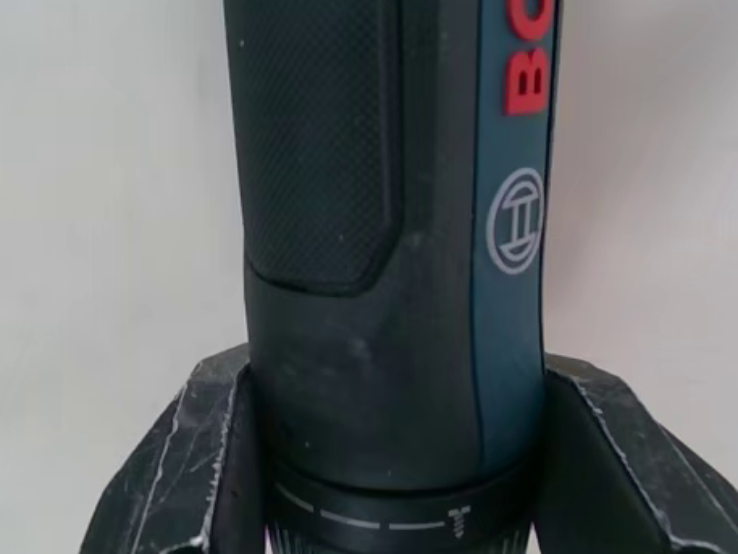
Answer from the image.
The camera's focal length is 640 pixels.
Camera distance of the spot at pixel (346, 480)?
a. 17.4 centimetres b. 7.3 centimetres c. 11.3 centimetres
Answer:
b
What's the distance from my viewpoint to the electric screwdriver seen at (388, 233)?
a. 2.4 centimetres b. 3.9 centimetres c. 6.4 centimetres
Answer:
c
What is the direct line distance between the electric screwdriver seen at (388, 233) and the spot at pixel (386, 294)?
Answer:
0.7 centimetres.
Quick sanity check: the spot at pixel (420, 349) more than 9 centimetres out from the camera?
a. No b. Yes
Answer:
a
